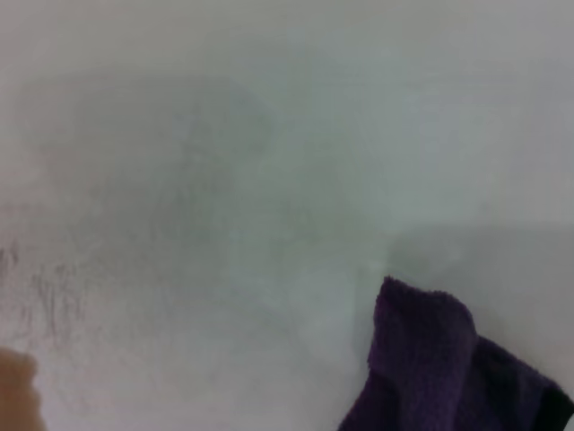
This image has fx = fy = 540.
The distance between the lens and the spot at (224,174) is 250 millimetres.
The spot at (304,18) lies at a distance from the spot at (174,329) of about 155 millimetres.
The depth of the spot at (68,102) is 250 millimetres.
